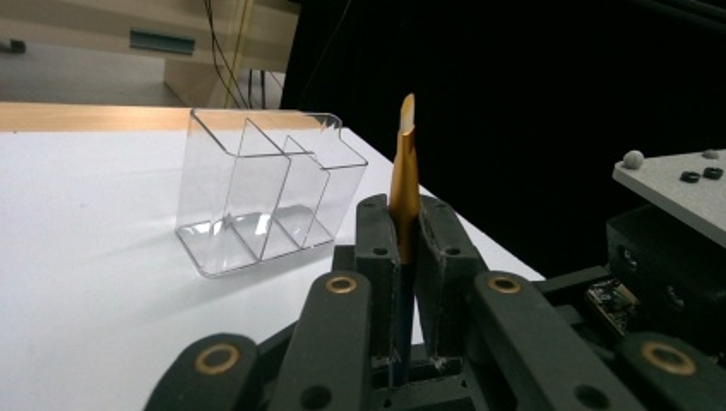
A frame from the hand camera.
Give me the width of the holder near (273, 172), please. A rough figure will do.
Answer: It's about 13 cm across.
